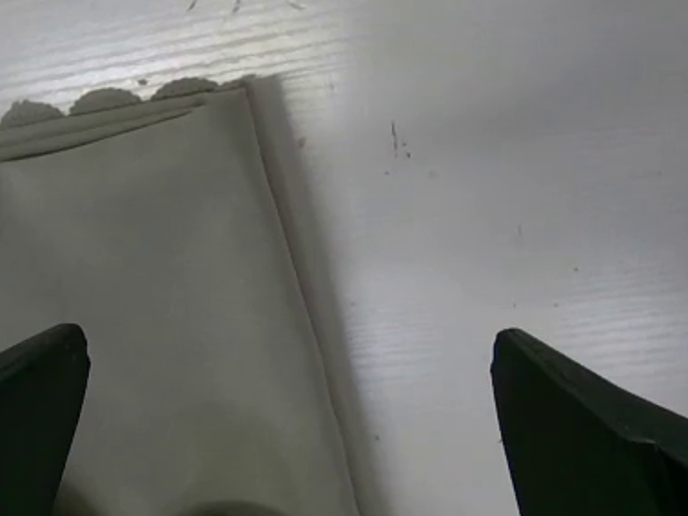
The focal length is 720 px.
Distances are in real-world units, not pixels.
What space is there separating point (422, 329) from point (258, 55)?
0.119 metres

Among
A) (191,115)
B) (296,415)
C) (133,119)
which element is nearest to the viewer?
(191,115)

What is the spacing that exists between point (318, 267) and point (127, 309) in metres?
0.078

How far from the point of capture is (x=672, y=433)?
90mm

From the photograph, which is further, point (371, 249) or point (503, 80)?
point (371, 249)

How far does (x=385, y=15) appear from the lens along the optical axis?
23.9 cm

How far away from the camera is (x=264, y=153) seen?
262mm

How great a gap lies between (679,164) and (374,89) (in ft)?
0.345

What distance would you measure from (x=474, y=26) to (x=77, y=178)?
15.1cm

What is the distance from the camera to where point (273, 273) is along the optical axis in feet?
0.834

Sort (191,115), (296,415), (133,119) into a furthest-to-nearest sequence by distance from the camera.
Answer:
(296,415) > (133,119) > (191,115)

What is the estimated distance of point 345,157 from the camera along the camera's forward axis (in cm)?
25.8

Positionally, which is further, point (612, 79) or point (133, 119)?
point (133, 119)

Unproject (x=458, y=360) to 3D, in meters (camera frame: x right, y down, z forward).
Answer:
(0.044, 0.040, 0.279)

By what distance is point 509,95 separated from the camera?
0.242 m

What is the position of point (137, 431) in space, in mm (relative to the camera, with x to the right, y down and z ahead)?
(-90, 75, 306)

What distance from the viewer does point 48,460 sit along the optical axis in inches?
5.03

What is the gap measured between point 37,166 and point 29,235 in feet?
0.099

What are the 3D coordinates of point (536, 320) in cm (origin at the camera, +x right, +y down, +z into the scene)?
(7.1, 2.3, 26.9)

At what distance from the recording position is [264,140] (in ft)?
0.855

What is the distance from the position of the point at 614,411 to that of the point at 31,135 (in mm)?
240

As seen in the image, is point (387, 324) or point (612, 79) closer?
point (612, 79)

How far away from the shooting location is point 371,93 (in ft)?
0.816
